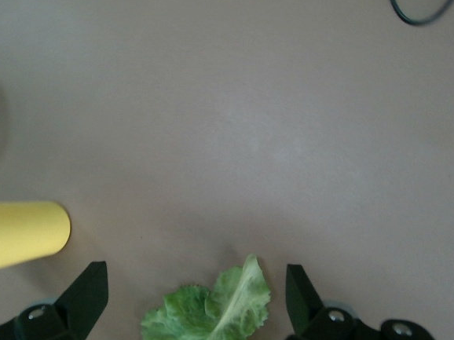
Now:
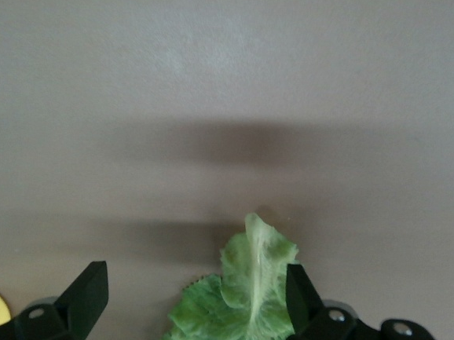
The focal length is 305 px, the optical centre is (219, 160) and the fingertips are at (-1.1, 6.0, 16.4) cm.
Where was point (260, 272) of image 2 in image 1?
[238, 296]
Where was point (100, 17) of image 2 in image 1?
[227, 101]
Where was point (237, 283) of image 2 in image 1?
[218, 301]
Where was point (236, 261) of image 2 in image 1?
[226, 284]
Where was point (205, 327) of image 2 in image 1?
[181, 319]
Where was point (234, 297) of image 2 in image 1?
[212, 309]
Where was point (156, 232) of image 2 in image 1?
[185, 237]
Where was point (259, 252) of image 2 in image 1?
[245, 281]
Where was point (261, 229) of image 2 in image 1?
[253, 267]
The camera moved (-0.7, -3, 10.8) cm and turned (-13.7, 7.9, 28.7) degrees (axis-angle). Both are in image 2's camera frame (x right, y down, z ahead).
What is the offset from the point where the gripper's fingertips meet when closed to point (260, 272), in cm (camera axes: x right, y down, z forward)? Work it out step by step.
In image 1: (238, 296)
Lens distortion: small
Without the rotation = (238, 296) rotated by (13.7, -7.9, -28.7) degrees = (239, 204)
Shift in y = 204 - 272 = -68 px
Pixels from centre = 204 - 160 = 44 px
Depth = (focal length × move down - pixels from centre × move ahead) / shift = (305 × (-3) - 44 × 10.8) / (-68) = (-915 - 475.2) / (-68) = -1390.2 / (-68) = 20.4 cm
Right of the camera = (x - centre x) × depth / focal length = (260 - 219) × 20.4 / 305 = 2.7 cm
Down from the camera = (y - centre y) × depth / focal length = (272 - 160) × 20.4 / 305 = 7.5 cm
Offset = (right, down, depth) - fingertips = (2.7, 7.5, 20.4) - (-1.1, 6.0, 16.4) = (3.8, 1.5, 4.0) cm
Would closing now pinch that exact spot? no
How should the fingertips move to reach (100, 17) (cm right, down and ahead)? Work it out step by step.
In image 1: (227, 101)
Lens distortion: small
Without the rotation = (227, 101) rotated by (13.7, -7.9, -28.7) degrees = (134, 37)
Shift in x = 134 - 100 = 34 px
Pixels from centre = 134 - 219 = -85 px
Depth = (focal length × move right - pixels from centre × move ahead) / shift = (305 × (-0.7) - (-85) × 10.8) / 34 = (-213.5 - (-918)) / 34 = 704.5 / 34 = 20.7 cm
Right of the camera ≈ -8.2 cm
Down from the camera ≈ -9.8 cm
Offset = (right, down, depth) - fingertips = (-8.2, -9.8, 20.7) - (-1.1, 6.0, 16.4) = (-7.1, -15.8, 4.3) cm
Would closing now pinch that exact spot? no
